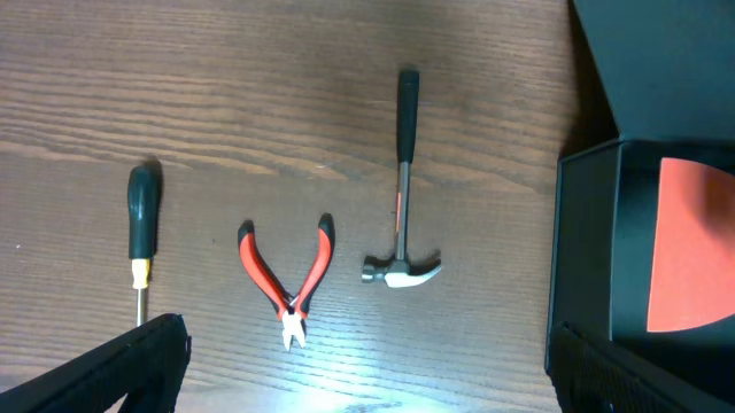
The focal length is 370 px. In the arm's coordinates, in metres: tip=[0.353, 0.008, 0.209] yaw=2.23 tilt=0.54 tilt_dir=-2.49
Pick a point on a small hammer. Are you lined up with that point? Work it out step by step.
Small hammer: at (402, 274)
Spot straight below the gripper: (366, 269)
Error right in the image ≈ 0.030 m
Error up in the image ≈ -0.003 m
Image right, in the arm's axes = (cos(yaw), sin(yaw)) = (cos(2.23), sin(2.23)) = (-0.612, 0.790)
Image up, in the arm's axes = (-sin(yaw), cos(yaw)) = (-0.790, -0.612)
Move = error right × image right + error up × image up = 0.030 × (-0.612, 0.790) + (-0.003) × (-0.790, -0.612) = (-0.016, 0.026) m
Target = tip + move = (0.353, 0.008) + (-0.016, 0.026) = (0.337, 0.034) m
Length of the move = √((-0.016)² + 0.026²) = 0.031 m
Lined up (within 0.02 m)? 0.031 ≥ 0.02, so no
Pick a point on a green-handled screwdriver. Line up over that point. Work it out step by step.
Green-handled screwdriver: at (144, 184)
Spot straight below the gripper: (366, 269)
Error right in the image ≈ -0.180 m
Error up in the image ≈ 0.068 m
Image right, in the arm's axes = (cos(yaw), sin(yaw)) = (cos(2.23), sin(2.23)) = (-0.612, 0.790)
Image up, in the arm's axes = (-sin(yaw), cos(yaw)) = (-0.790, -0.612)
Move = error right × image right + error up × image up = -0.180 × (-0.612, 0.790) + 0.068 × (-0.790, -0.612) = (0.056, -0.184) m
Target = tip + move = (0.353, 0.008) + (0.056, -0.184) = (0.409, -0.176) m
Length of the move = √(0.056² + (-0.184)²) = 0.192 m
Lined up before the move (within 0.02 m)? 0.192 ≥ 0.02, so no
